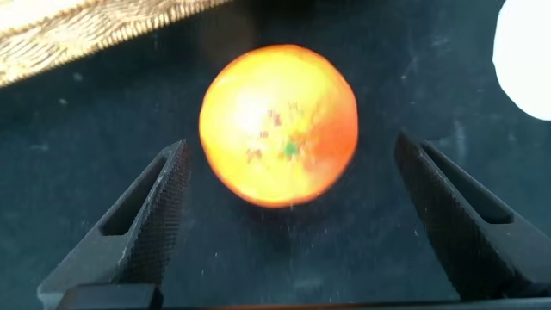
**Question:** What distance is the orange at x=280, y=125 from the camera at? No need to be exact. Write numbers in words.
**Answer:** ninety-eight millimetres

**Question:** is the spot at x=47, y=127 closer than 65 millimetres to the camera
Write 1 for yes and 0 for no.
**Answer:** 0

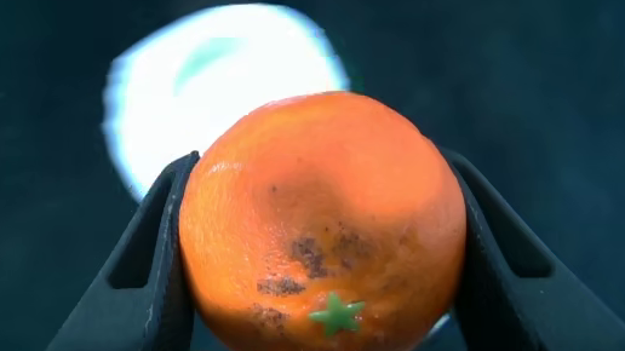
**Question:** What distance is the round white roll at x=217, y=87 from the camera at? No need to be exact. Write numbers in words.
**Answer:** one hundred eighty-six millimetres

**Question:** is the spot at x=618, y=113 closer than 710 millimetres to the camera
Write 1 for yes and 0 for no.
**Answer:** 1

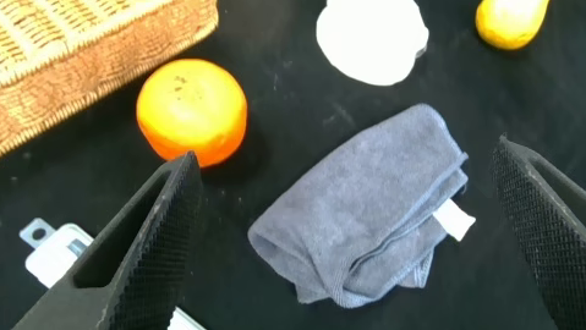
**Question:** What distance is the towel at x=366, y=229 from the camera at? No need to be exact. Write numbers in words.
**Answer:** two hundred eighty-six millimetres

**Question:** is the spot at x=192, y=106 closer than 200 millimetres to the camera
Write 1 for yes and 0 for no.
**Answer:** 0

